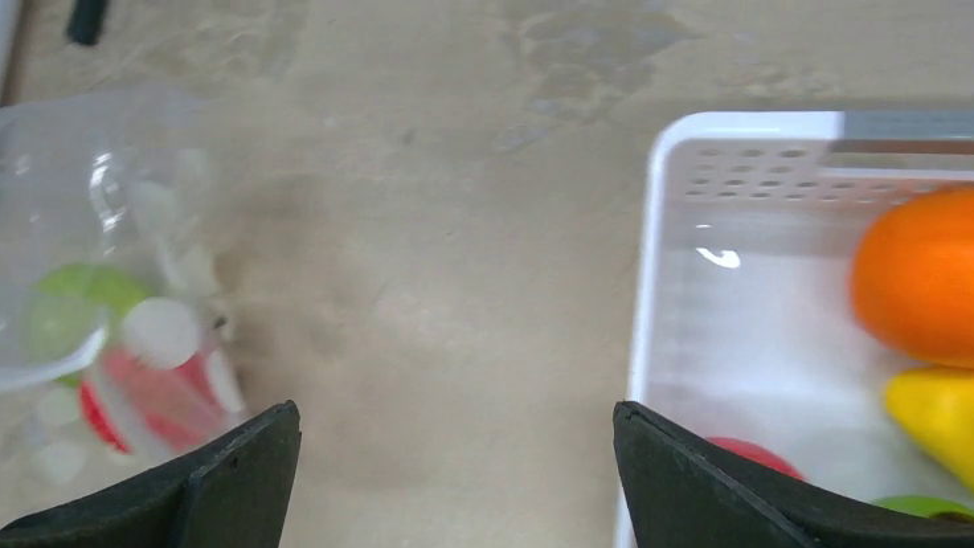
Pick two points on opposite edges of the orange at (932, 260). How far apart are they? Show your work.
True size ≈ 6.6 cm
Edge pixels: (932, 193), (932, 362)
Size in pixels = 362 - 193 = 169 px
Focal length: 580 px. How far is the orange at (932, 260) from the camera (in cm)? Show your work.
Distance from the camera = focal length * true size / size in pixels = 580 * 6.6 / 169 = 22.7 cm
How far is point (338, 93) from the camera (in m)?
0.348
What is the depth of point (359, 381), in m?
0.333
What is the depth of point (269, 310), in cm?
35.0
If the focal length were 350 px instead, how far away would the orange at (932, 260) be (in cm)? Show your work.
Distance from the camera = focal length * true size / size in pixels = 350 * 6.6 / 169 = 13.7 cm
